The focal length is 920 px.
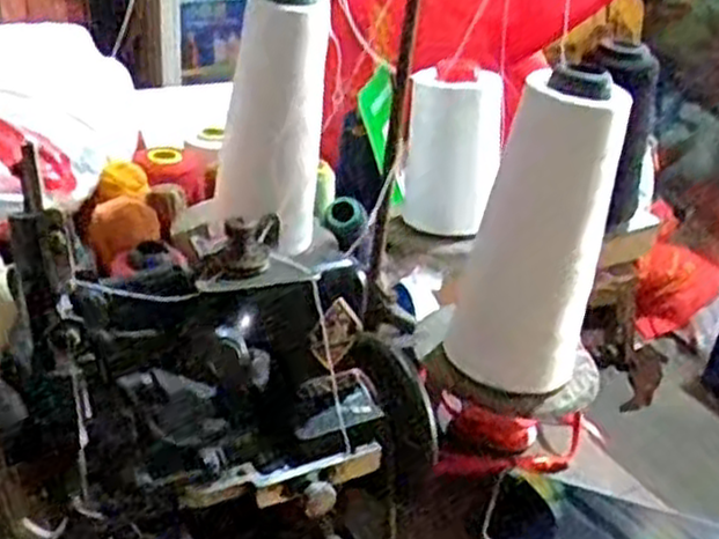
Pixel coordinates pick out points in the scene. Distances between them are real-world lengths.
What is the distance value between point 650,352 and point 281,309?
1.83 metres

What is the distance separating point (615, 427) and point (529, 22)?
1.46 metres

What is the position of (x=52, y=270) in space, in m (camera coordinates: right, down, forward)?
(-0.107, 0.000, 0.325)

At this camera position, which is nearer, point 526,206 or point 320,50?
point 526,206

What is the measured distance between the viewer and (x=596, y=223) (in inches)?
18.31

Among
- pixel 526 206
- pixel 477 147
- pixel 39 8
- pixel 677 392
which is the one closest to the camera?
pixel 526 206

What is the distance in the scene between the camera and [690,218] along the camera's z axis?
2.15 m

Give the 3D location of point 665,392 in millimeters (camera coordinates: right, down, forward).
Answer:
(671, 271, 2012)

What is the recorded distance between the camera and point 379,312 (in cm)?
57.2

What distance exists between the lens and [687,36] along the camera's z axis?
6.885 feet

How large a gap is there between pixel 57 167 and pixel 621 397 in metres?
1.70

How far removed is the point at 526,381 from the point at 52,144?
11.82 inches

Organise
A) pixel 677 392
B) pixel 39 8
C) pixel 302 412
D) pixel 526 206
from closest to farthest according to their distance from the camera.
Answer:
1. pixel 302 412
2. pixel 526 206
3. pixel 39 8
4. pixel 677 392

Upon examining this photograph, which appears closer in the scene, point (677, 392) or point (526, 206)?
point (526, 206)

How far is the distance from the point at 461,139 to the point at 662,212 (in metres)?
1.72

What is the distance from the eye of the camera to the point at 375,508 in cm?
45.2

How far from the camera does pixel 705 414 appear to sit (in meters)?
1.95

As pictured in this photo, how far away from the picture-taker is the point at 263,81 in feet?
1.77

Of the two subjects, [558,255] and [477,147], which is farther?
[477,147]

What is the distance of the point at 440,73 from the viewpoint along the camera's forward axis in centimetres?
59.7

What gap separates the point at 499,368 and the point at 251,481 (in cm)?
17.5

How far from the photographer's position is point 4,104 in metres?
0.53

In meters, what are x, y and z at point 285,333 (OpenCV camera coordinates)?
(-0.033, 0.029, 0.417)
